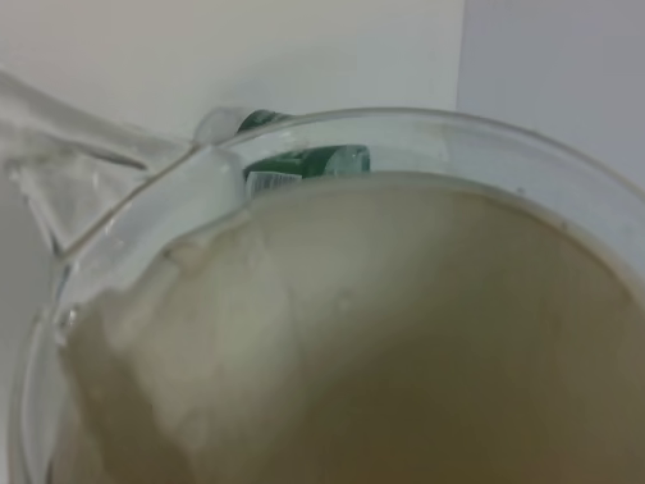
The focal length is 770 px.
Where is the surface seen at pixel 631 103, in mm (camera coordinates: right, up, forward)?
(238, 107, 592)

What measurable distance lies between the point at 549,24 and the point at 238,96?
30.7 centimetres

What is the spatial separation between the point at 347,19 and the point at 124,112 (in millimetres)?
200

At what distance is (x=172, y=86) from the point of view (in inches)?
14.71

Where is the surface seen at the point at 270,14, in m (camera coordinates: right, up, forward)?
(-0.028, 0.124, 0.431)

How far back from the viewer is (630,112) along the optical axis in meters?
0.594

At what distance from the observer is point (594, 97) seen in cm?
60.5

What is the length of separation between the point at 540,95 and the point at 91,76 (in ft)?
1.337

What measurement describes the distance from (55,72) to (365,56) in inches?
10.20

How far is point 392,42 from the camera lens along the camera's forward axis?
552 millimetres

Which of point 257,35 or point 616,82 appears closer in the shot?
point 257,35

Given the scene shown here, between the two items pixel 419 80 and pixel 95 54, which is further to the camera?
pixel 419 80

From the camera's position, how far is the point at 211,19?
0.388 metres

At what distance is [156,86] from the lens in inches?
14.29

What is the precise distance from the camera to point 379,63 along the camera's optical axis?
54.4cm

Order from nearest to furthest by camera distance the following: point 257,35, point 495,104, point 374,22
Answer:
point 257,35 → point 374,22 → point 495,104

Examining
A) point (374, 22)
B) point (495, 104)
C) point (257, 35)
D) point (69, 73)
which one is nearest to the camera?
point (69, 73)

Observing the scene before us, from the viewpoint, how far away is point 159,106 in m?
0.369

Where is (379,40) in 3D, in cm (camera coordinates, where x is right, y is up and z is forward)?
(3.9, 13.9, 53.7)

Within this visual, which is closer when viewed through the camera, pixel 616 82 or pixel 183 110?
pixel 183 110

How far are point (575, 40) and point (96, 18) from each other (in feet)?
1.330

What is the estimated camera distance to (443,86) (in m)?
0.649

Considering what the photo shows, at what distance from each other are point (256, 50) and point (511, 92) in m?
0.286
